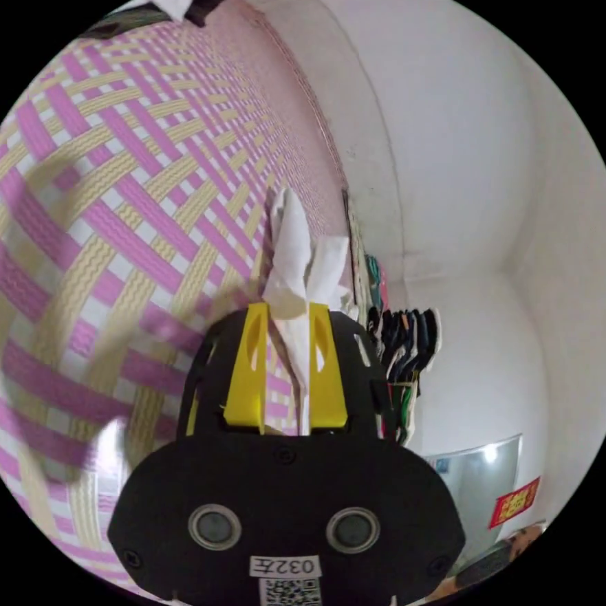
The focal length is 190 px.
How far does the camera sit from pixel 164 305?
0.465ft

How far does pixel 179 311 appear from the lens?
0.156 m

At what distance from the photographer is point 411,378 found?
1.003m

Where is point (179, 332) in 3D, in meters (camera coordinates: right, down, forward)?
(-0.111, 0.027, 0.151)

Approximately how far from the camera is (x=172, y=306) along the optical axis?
0.150 meters

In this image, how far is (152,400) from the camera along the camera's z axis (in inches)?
4.50

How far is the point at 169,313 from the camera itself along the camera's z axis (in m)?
0.146

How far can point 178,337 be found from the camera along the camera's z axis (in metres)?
0.150

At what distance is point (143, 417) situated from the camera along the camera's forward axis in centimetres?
10.2

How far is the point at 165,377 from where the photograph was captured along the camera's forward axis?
0.130 m
